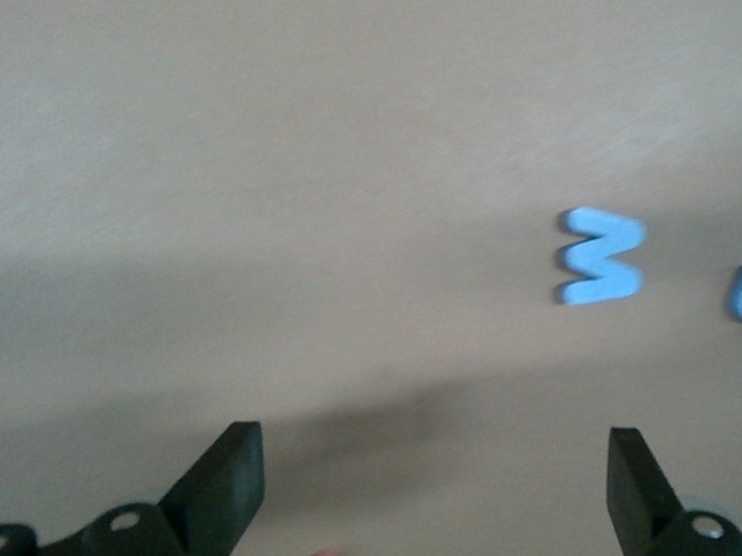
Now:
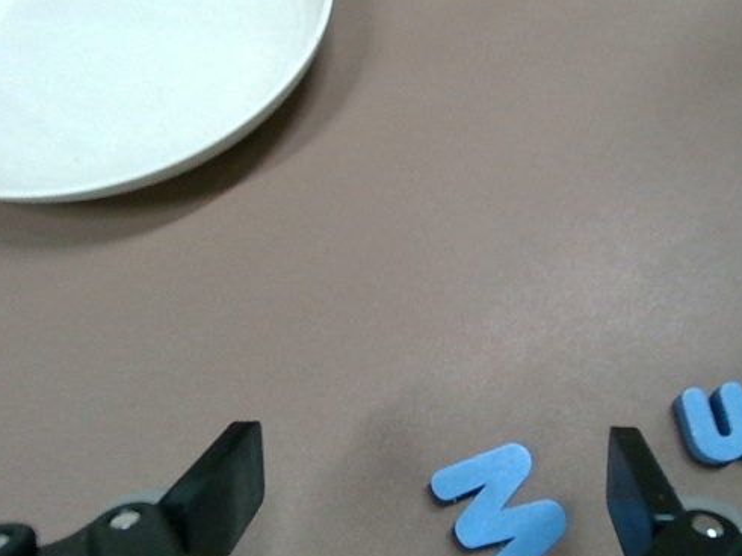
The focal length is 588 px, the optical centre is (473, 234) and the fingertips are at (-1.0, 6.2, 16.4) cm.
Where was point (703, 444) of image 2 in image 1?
[740, 304]
